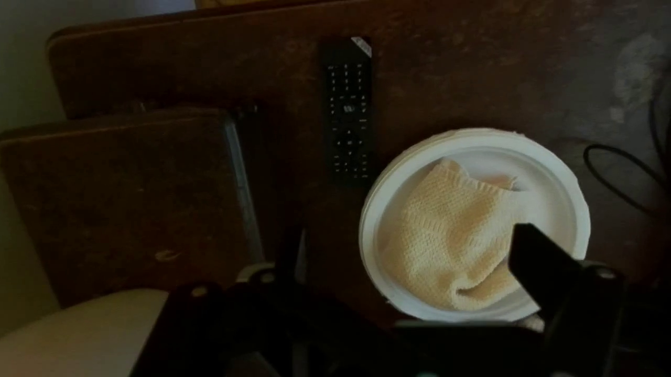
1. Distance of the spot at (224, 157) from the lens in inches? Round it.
14 inches.
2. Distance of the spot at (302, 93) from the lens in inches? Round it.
17 inches.
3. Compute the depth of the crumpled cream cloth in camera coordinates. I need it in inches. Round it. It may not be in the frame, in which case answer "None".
17 inches.
